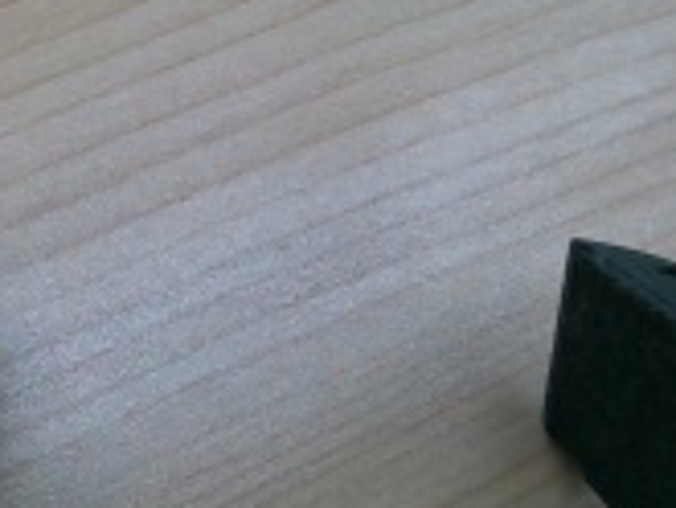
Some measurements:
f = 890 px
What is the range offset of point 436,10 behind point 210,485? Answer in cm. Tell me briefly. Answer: Roughly 4.0 cm.
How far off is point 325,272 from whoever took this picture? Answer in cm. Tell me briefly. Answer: Looks like 11.8 cm.
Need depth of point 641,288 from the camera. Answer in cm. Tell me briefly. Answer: Looks like 8.1 cm.
